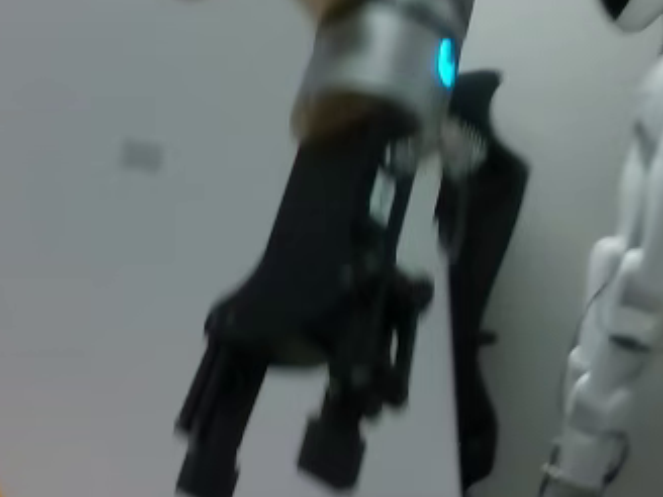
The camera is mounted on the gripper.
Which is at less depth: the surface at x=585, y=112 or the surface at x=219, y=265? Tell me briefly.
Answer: the surface at x=219, y=265
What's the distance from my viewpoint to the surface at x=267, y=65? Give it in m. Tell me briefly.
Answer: It's 0.81 m away.
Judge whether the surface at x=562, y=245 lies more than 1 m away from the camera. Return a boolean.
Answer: True
